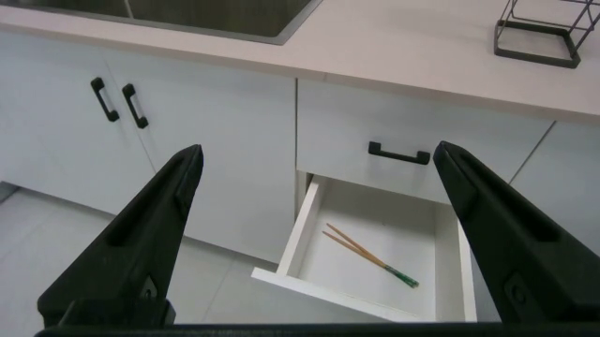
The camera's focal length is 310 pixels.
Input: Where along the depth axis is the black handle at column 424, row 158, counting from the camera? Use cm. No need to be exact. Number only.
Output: 52
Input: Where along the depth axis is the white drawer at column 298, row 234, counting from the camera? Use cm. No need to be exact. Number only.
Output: 59
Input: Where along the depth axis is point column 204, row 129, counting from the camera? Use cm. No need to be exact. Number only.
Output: 63
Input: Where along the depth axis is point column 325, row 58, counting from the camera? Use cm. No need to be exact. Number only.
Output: 49
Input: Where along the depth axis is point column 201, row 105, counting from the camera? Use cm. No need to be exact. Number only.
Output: 59
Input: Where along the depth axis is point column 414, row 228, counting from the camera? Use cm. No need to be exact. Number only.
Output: 75
